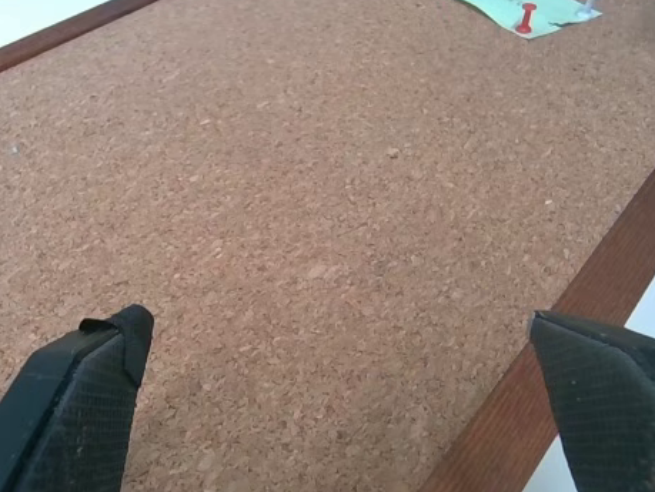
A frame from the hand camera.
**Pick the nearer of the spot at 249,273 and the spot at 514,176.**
the spot at 249,273

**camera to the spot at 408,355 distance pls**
0.154 metres

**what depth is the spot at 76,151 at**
0.219 metres

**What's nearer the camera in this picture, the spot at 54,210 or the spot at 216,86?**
the spot at 54,210

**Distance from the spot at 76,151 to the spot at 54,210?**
0.034 metres

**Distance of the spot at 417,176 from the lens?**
0.207 metres

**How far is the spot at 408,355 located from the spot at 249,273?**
0.055 metres

